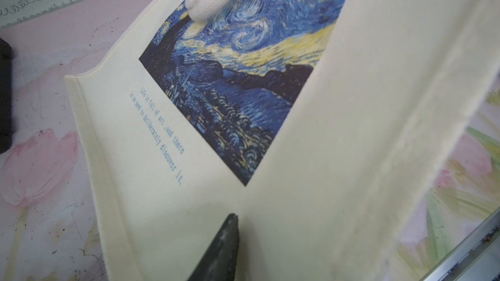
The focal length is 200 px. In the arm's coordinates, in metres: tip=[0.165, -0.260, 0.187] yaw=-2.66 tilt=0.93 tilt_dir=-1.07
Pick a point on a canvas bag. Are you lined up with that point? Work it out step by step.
Canvas bag: pixel (158, 121)
Going straight down, the gripper lands at: (277, 221)
Offset right in the picture ≈ -0.091 m
Offset up in the picture ≈ 0.066 m
Picture right, in the arm's axes = (cos(yaw), sin(yaw)) = (cos(-2.66), sin(-2.66)) = (-0.886, -0.463)
Picture up, in the arm's axes = (-sin(yaw), cos(yaw)) = (0.463, -0.886)
Move = offset right · picture right + offset up · picture up = -0.091 · (-0.886, -0.463) + 0.066 · (0.463, -0.886) = (0.111, -0.016) m
Goal = tip + move = (0.165, -0.260) + (0.111, -0.016) = (0.276, -0.276) m
Distance to move = √(0.111² + (-0.016)²) = 0.112 m
Lined up (within 0.02 m)? 0.112 ≥ 0.02, so no
